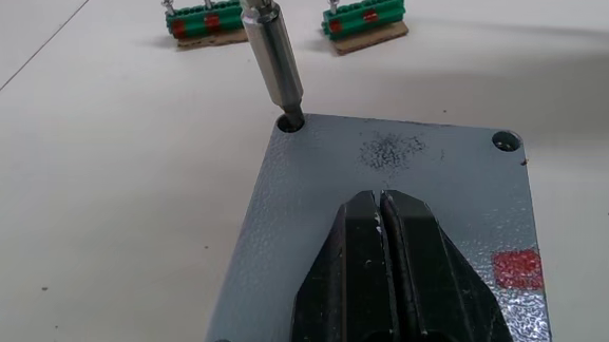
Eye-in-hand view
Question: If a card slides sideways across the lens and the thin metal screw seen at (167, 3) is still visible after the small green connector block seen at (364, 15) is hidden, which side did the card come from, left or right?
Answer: Right.

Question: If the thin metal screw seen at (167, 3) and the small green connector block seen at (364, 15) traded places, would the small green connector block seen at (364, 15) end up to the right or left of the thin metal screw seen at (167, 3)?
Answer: Left.

